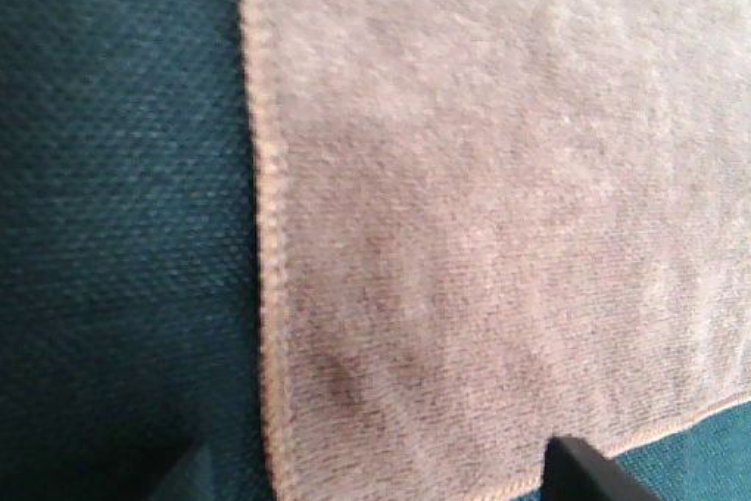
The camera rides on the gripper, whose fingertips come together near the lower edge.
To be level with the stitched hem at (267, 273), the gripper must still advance 0.7 inches.
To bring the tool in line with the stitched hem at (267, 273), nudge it left.
